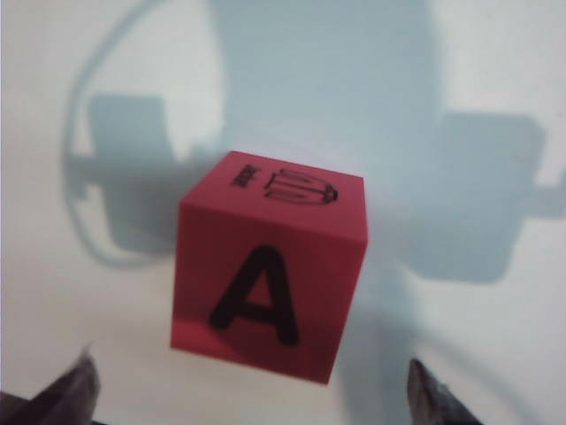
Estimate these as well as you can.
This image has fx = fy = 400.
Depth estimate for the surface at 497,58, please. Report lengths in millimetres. 128 millimetres.
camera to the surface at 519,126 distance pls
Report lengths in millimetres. 135 millimetres.
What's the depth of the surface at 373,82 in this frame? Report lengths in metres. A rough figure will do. 0.14 metres.
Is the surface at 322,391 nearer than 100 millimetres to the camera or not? No.
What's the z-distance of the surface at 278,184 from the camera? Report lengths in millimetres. 128 millimetres.
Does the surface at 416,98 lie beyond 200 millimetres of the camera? No.
